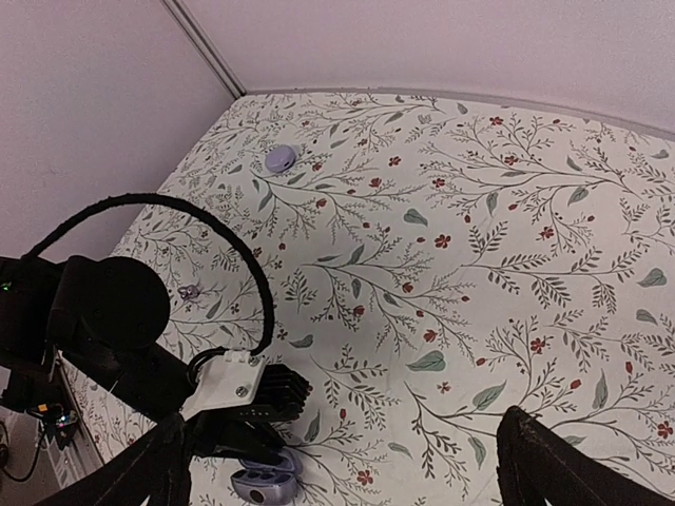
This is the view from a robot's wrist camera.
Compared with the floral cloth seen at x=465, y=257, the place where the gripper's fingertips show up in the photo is lower.
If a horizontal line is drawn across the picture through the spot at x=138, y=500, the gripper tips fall above it.
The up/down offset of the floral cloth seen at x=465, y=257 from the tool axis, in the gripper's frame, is 6 cm down.
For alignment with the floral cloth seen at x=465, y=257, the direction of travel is right.
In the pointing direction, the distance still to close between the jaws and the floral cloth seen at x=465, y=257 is 24 cm.
